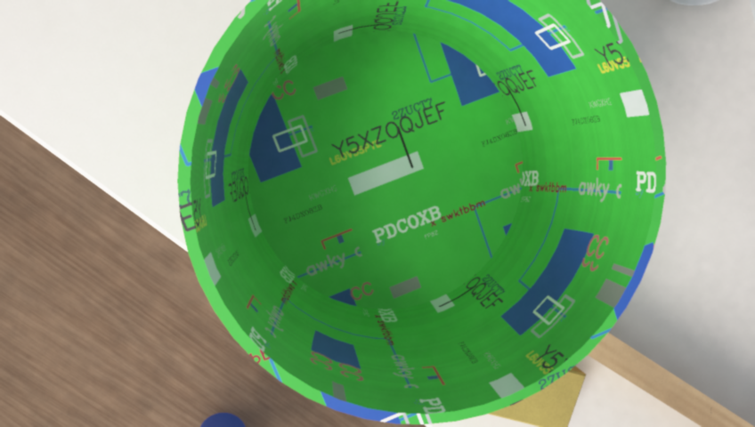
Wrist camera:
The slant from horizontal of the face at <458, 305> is 81°.
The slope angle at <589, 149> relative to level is 85°.
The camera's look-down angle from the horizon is 80°.
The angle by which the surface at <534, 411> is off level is 0°.
